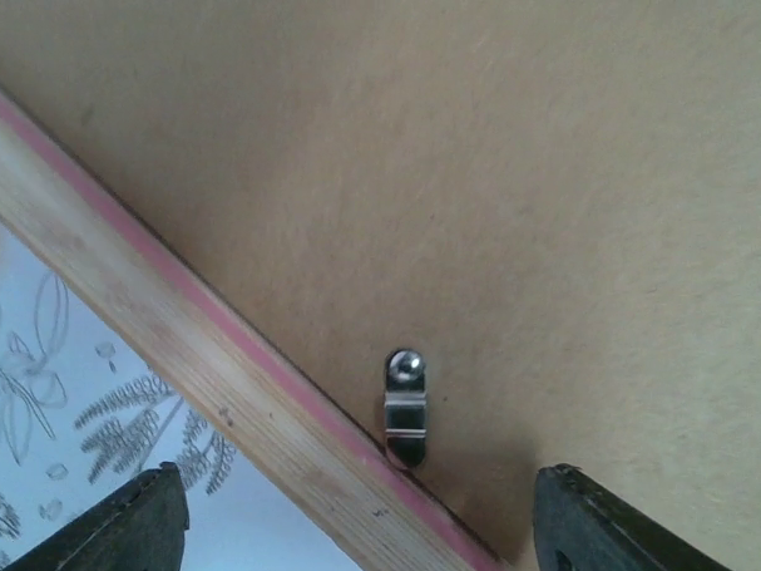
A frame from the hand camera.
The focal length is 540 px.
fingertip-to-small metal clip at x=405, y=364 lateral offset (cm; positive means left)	-0.9
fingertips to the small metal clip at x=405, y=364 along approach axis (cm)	1.5
